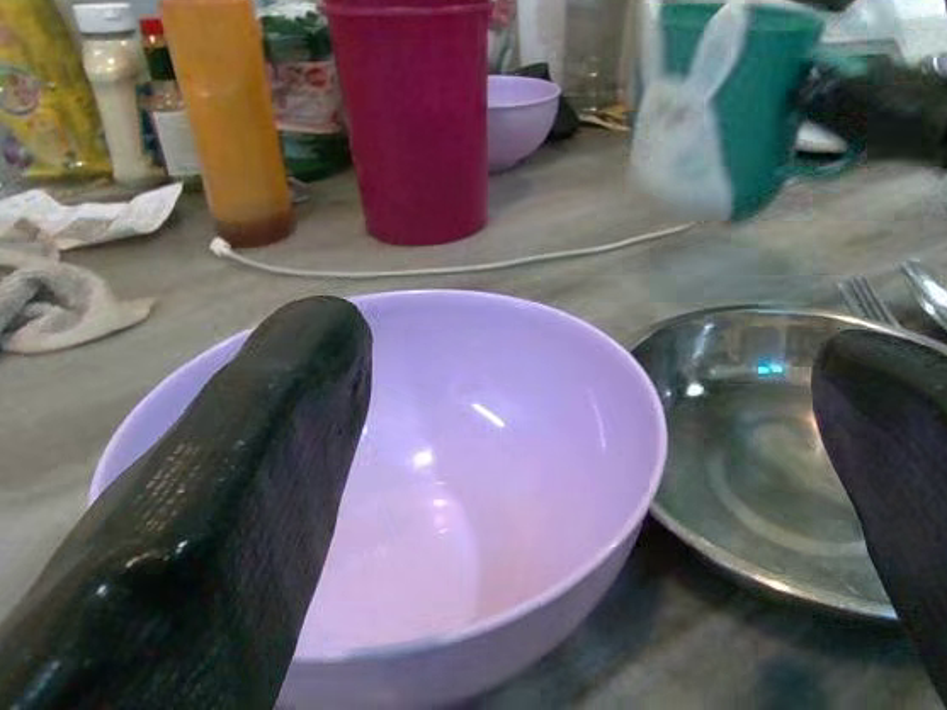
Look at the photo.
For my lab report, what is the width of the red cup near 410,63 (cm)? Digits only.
8.6
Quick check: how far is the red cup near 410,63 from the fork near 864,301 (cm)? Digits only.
29.5
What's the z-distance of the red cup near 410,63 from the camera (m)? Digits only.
0.404
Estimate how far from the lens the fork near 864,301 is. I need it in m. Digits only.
0.387
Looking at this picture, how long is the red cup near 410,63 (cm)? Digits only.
14.6
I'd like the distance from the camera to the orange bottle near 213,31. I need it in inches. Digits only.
15.7
